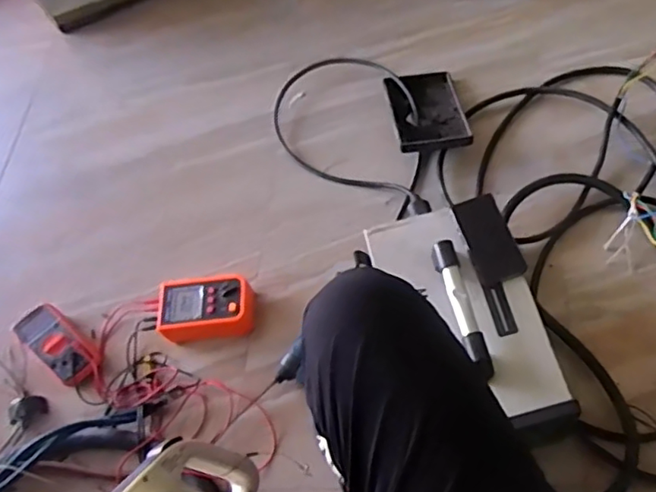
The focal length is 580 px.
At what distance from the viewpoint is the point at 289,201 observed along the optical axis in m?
1.33

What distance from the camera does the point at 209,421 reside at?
3.620 ft

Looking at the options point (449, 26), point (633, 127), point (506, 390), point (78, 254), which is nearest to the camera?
point (506, 390)

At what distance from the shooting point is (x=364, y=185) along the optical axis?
4.300 ft

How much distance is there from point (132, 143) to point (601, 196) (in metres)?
1.10

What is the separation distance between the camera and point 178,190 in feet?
4.66

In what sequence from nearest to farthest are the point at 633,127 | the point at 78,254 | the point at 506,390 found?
1. the point at 506,390
2. the point at 633,127
3. the point at 78,254

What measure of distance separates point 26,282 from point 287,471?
0.72 meters

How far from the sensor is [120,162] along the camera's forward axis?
5.028ft

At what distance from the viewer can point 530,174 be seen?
1211 millimetres

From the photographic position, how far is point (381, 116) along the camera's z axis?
140.0 centimetres

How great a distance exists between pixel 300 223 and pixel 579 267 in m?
0.59

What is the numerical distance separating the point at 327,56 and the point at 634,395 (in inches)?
42.92

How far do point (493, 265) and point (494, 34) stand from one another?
83.0 cm

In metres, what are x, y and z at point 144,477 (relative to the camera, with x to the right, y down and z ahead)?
(-0.181, 0.238, 0.617)

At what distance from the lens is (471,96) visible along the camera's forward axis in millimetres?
1387

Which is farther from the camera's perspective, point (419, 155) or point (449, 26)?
point (449, 26)

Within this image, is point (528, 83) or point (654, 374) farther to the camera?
point (528, 83)

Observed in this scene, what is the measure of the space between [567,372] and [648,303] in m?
0.24

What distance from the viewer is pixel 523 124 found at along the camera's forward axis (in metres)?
1.31

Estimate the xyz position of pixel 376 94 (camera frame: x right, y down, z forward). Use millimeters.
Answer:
(127, -349, 1435)

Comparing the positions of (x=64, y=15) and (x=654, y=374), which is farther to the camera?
(x=64, y=15)

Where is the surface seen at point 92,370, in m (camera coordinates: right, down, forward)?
(-0.431, 0.242, 1.196)
